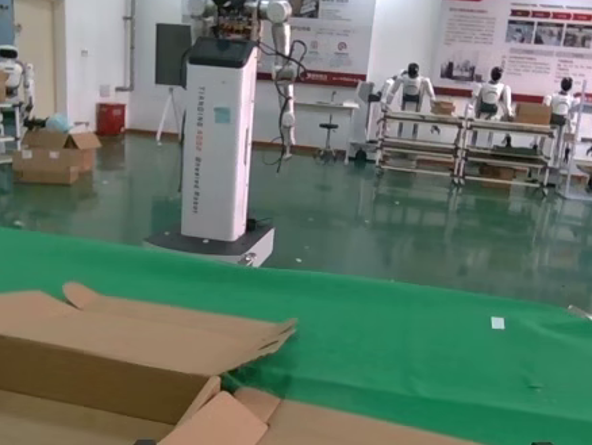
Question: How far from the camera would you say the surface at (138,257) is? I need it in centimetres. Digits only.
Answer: 85

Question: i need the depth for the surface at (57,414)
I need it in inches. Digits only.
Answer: 18

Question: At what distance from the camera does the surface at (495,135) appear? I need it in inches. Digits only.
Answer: 235

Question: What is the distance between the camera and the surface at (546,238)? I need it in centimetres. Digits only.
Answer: 411

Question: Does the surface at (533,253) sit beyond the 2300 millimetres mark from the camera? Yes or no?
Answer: yes

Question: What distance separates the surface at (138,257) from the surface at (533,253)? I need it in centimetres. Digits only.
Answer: 346

